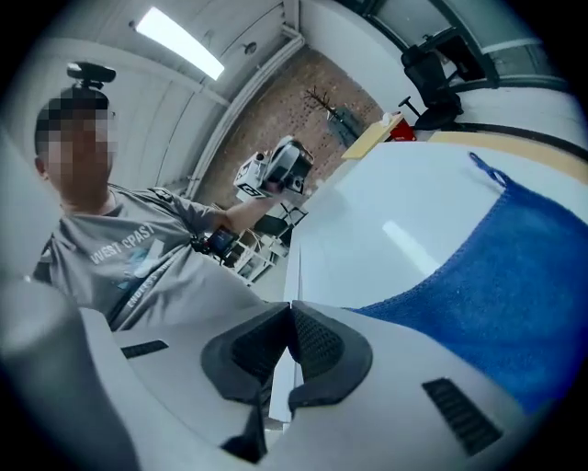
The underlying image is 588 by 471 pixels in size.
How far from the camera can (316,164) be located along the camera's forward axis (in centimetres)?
259.6

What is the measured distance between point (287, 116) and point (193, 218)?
274.6 cm

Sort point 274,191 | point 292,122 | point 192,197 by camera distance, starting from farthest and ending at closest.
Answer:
1. point 192,197
2. point 292,122
3. point 274,191

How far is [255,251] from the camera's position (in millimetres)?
3278

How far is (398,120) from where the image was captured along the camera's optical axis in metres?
0.842

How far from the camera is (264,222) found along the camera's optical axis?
7.052ft

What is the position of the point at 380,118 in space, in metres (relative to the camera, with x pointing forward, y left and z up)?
(1.981, -1.762, 2.241)

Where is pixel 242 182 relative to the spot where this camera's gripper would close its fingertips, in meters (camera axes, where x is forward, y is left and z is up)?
(0.194, 0.106, 0.168)

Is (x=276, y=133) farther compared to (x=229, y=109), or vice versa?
(x=276, y=133)

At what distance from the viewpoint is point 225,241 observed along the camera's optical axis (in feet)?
1.266

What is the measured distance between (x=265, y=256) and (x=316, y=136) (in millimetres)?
2808

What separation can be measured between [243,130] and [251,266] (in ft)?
10.594

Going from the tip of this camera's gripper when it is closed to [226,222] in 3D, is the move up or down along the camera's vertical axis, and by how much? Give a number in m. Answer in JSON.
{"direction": "up", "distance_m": 0.091}

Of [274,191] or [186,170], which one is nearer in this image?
[274,191]

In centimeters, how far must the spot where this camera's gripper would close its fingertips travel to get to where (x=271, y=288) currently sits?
267.1

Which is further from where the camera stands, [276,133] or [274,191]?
[276,133]

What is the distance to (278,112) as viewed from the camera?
6.952 feet

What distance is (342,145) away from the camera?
236.0 cm

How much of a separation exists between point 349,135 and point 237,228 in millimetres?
2631

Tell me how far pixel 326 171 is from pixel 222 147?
2221 mm

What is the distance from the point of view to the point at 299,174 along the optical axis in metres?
0.296

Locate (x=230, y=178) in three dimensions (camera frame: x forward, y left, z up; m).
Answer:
(2.829, 1.346, 1.186)

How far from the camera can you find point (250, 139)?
240.0 cm

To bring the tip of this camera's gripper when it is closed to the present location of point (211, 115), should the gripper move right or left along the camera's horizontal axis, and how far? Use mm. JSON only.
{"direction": "left", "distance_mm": 1465}

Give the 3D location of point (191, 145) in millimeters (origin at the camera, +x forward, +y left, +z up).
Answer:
(2096, 1926, 1680)

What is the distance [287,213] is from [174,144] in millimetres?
2314

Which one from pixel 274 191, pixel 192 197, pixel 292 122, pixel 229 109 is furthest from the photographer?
pixel 192 197
